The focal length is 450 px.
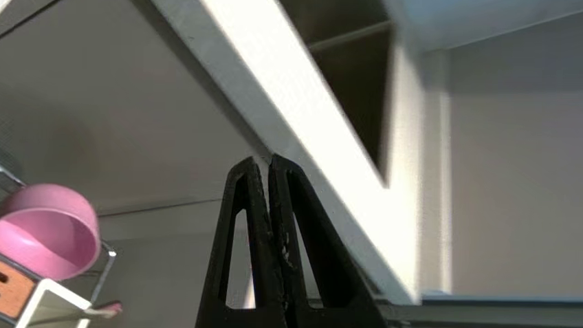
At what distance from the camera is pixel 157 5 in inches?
14.15

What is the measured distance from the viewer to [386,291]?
63.7 cm

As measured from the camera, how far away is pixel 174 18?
0.370 meters

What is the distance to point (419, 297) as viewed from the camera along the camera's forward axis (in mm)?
648

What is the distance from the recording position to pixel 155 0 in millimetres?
356

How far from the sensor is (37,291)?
1.570ft

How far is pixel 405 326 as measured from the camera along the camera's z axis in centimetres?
66.4
